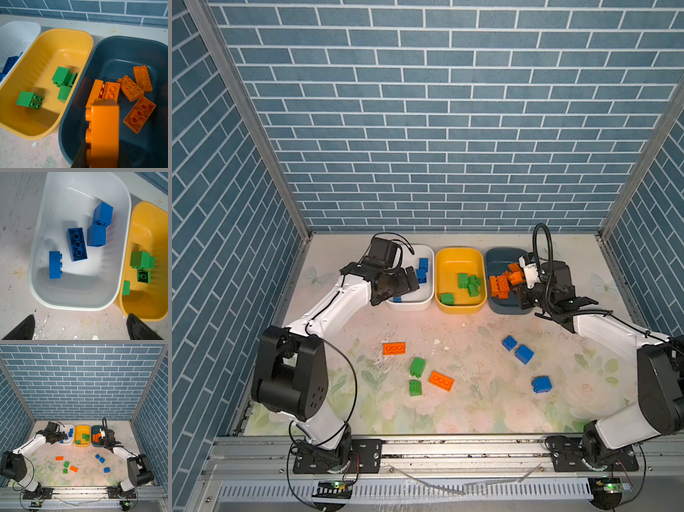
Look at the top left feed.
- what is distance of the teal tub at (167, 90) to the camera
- roughly 14.9 cm
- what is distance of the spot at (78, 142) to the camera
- roughly 18.9 cm
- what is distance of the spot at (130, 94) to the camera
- roughly 17.6 cm
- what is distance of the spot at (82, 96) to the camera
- roughly 20.0 cm
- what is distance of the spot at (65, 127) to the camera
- roughly 16.4 cm
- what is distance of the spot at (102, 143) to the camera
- roughly 5.9 cm
